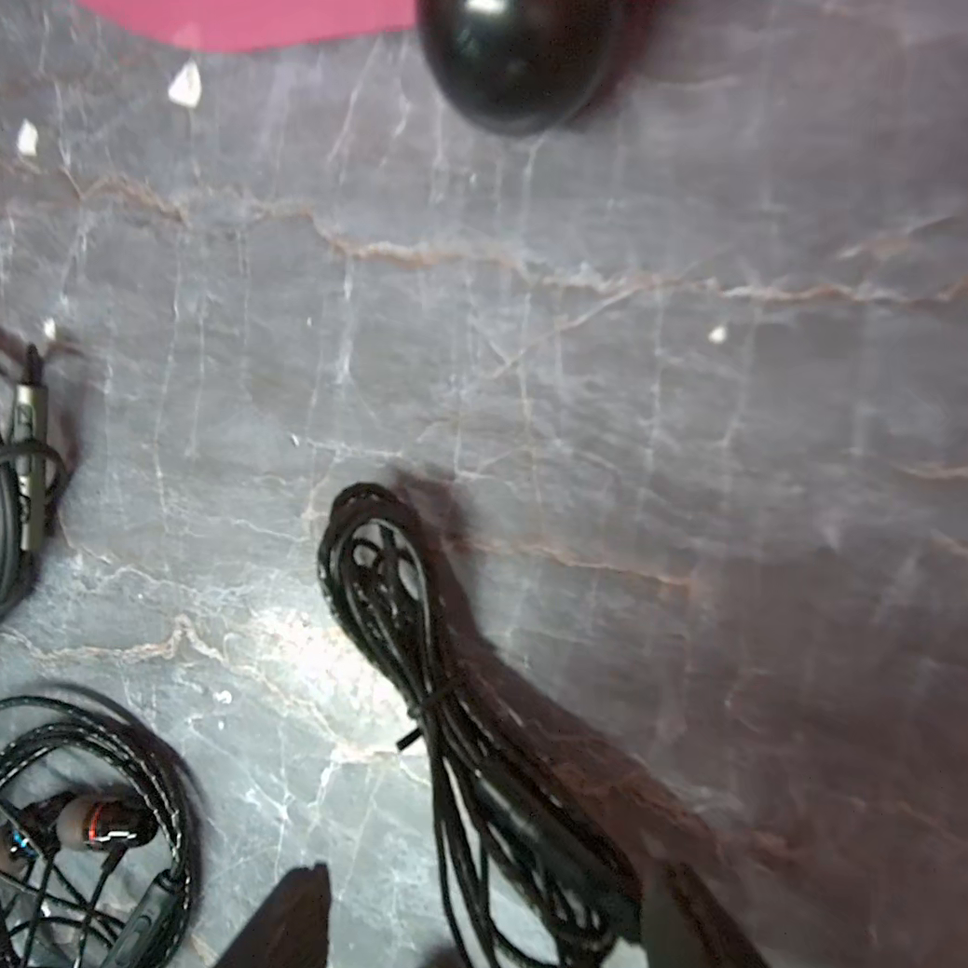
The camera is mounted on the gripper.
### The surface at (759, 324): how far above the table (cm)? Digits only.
0.0

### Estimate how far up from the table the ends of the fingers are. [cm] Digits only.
3.1

